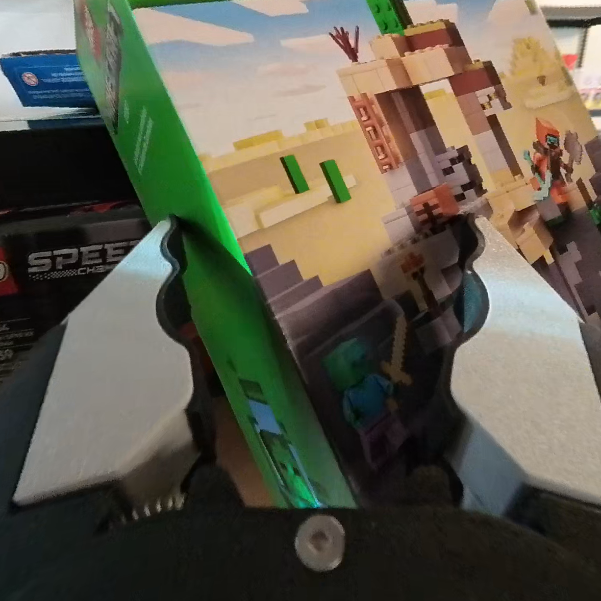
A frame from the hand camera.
Find the depth of the green box at (x=364, y=139). Say it as you would aloud.
Thirteen centimetres
Need depth of the black box at (x=46, y=286) from the camera. Say it as you would aloud.
Twenty-five centimetres
nearer the camera? the blue box at (x=46, y=84) or the spot at pixel (x=171, y=326)
The spot at pixel (x=171, y=326)
The spot at pixel (x=408, y=302) — depth? Say it as you would aloud.
Thirteen centimetres
From the camera, how far is the spot at pixel (x=495, y=184)? Say it as you would aloud.
Fifteen centimetres
